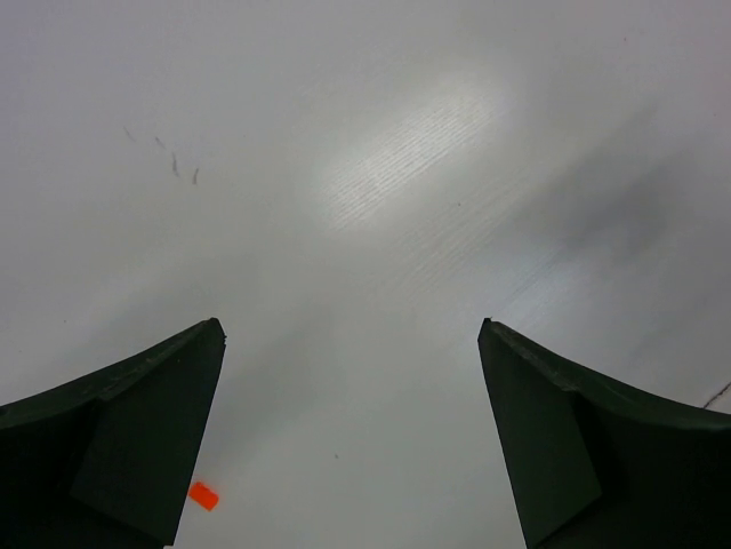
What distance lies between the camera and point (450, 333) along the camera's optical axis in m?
0.395

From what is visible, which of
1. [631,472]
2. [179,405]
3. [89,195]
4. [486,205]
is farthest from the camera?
[486,205]

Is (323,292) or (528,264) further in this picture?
(528,264)

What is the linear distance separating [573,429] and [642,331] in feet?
1.357

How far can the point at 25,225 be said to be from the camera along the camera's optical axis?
0.329 m

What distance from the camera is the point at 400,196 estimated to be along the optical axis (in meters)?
0.377

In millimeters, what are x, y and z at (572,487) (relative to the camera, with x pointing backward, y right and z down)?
(-84, 38, 40)

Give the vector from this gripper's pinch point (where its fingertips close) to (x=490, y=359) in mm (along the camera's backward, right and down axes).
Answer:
(12, 44, 7)

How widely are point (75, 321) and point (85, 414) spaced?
0.316 metres

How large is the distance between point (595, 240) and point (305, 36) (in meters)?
0.310

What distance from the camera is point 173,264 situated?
350mm

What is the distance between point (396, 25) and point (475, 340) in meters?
0.274

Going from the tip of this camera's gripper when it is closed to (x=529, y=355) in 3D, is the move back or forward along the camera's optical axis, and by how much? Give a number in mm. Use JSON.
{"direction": "back", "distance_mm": 42}

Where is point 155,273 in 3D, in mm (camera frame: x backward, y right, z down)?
(-348, -167, -1)

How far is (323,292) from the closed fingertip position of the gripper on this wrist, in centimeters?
22.6

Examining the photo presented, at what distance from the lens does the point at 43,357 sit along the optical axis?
13.34 inches

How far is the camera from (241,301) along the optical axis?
1.186 ft

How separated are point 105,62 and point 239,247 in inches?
6.57

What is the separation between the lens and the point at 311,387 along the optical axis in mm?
377

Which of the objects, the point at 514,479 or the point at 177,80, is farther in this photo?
the point at 177,80

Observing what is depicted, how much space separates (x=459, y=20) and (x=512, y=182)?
0.143 meters

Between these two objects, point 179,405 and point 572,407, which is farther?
point 179,405

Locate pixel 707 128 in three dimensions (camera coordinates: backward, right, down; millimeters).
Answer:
(-424, 323, -140)

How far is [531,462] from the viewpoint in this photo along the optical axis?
0.104 m

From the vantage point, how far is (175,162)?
0.344m

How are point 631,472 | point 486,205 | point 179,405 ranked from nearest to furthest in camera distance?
1. point 631,472
2. point 179,405
3. point 486,205

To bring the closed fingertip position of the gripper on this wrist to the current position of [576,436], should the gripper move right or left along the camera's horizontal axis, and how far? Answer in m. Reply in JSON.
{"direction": "right", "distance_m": 0.045}
